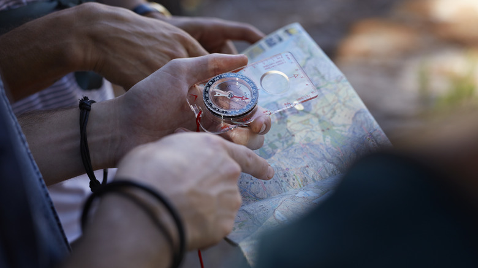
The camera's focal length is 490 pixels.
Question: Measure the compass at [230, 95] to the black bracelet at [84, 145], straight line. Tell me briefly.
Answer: They're about 129mm apart.

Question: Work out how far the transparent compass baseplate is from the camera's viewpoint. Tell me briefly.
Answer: The camera is 425mm from the transparent compass baseplate.

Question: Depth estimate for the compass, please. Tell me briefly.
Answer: About 429mm.

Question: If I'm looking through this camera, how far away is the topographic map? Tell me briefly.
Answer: It's 448mm away.

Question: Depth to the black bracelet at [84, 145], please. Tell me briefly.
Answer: It's 400mm away.

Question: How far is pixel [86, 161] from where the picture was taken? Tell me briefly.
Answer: Approximately 399mm.

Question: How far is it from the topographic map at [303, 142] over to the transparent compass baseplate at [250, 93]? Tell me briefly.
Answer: They're about 69mm apart.

